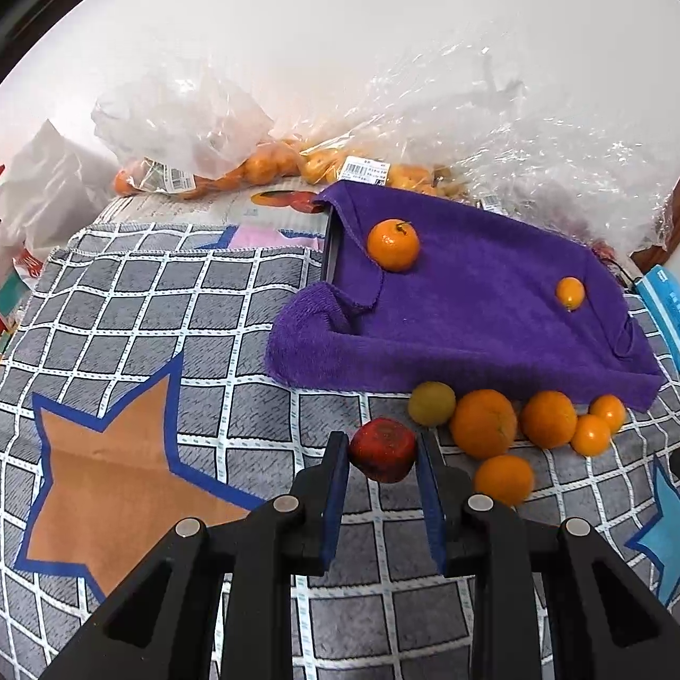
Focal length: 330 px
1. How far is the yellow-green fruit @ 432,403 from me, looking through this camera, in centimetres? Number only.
18.1
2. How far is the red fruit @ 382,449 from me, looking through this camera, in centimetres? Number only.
10.9
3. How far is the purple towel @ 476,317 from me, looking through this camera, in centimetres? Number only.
25.6
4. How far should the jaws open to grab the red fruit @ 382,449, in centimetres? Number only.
2.3
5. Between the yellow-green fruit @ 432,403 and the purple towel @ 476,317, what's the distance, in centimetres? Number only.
10.7
